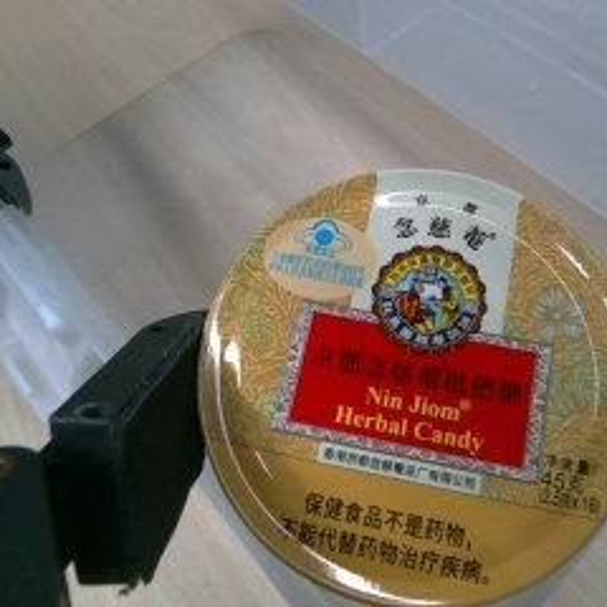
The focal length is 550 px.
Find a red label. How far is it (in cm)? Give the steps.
Pixel: (441, 403)
Edge pixels: (302, 367), (531, 410)
Size in the image = √((531 - 302)² + (410 - 367)²) = 233 px
Real size ≈ 3.4 cm
Depth = focal length · real size / size in the image = 550 · 3.4 / 233 = 8.0 cm
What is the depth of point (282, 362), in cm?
8.2
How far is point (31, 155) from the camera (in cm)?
31.7
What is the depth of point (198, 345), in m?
0.087
